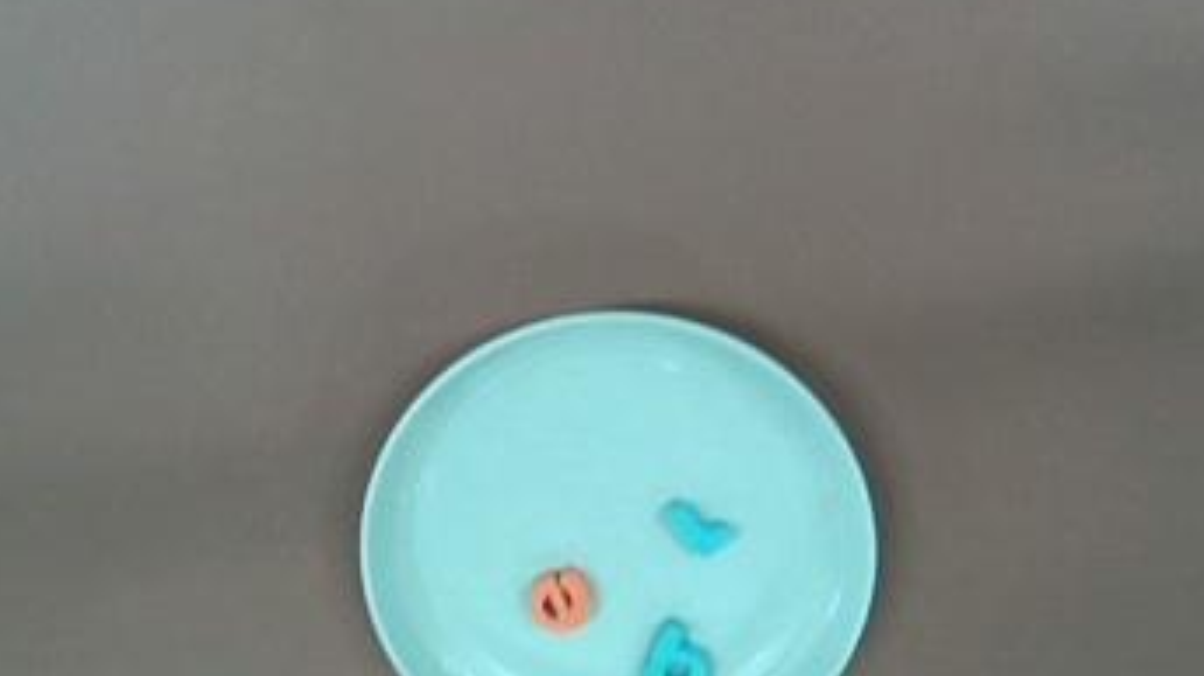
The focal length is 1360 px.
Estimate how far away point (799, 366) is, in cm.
52.6
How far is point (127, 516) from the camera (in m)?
0.546
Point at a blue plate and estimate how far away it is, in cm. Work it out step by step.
Pixel: (631, 450)
Opposite edges: (362, 549), (873, 549)
Apparent span = 873 − 362 = 511 px
Real span ≈ 19.8 cm
Depth = focal length × real span ÷ apparent span = 1360 × 19.8 ÷ 511 = 52.7 cm
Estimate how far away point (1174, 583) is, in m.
0.544
